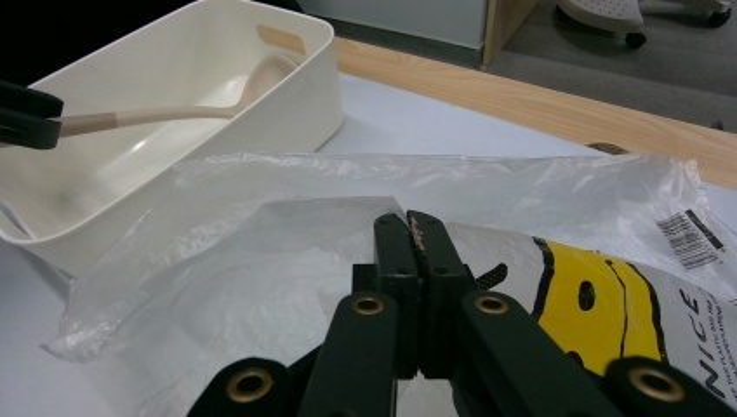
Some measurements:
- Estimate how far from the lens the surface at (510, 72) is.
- Close to 57.0 in.
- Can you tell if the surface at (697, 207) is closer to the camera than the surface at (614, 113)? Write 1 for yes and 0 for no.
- 1
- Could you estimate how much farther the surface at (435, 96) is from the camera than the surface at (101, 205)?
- by 3.0 in
